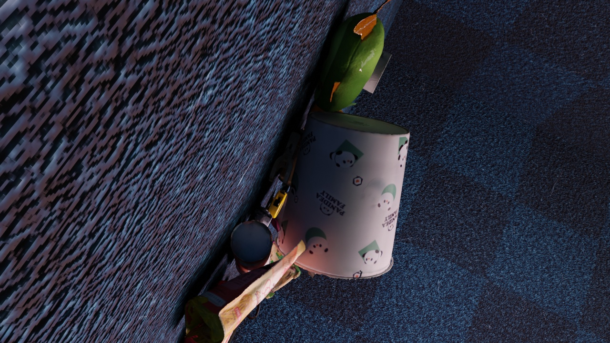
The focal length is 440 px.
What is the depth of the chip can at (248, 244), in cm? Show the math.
Edge pixels: (249, 220), (249, 271)
Real span across the view ~ 9.2 cm
Span in the image = 271 - 220 = 51 px
Depth = focal length * real span / span in the image = 440 * 9.2 / 51 = 79.4 cm
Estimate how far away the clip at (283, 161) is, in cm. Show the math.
Edge pixels: (292, 132), (273, 180)
Real span across the view ~ 9.7 cm
Span in the image = sqrt((292 - 273)**2 + (180 - 132)**2) = 52 px
Depth = focal length * real span / span in the image = 440 * 9.7 / 52 = 82.1 cm
